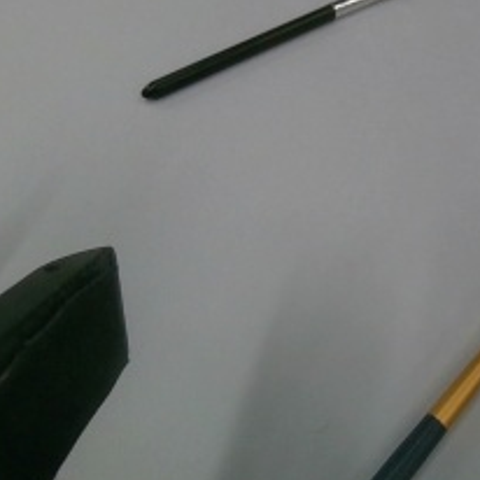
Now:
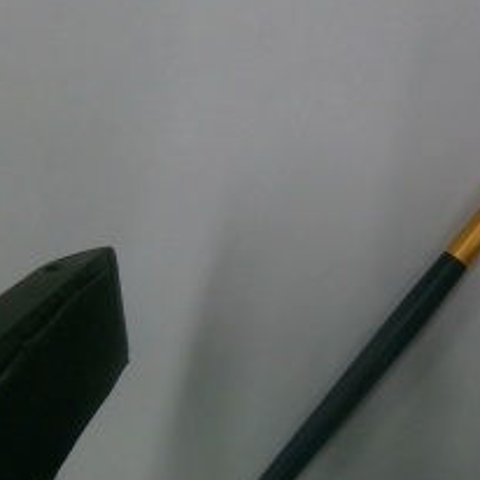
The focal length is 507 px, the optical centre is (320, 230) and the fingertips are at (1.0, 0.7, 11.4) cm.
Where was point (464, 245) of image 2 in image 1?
[444, 408]
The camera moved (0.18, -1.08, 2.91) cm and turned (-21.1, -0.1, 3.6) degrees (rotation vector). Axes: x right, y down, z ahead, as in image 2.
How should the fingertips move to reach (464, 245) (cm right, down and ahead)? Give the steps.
In image 1: (444, 408)
Lens distortion: small
Without the rotation = (444, 408) rotated by (21.1, 0.1, -3.6) degrees = (443, 207)
Disparity in y = 207 - 245 = -38 px
Pixels from centre = 207 - 230 = -23 px
Depth = (focal length * move down - pixels from centre * move ahead) / disparity = (507 * (-1.08) - (-23) * 2.91) / (-38) = (-547.56 - (-66.93)) / (-38) = -480.63 / (-38) = 12.6 cm
Right of the camera = (x - centre x) * depth / focal length = (464 - 320) * 12.6 / 507 = 3.6 cm
Down from the camera = (y - centre y) * depth / focal length = (245 - 230) * 12.6 / 507 = 0.4 cm
Offset = (right, down, depth) - fingertips = (3.6, 0.4, 12.6) - (1.0, 0.7, 11.4) = (2.6, -0.3, 1.2) cm
Between the fingers? maybe
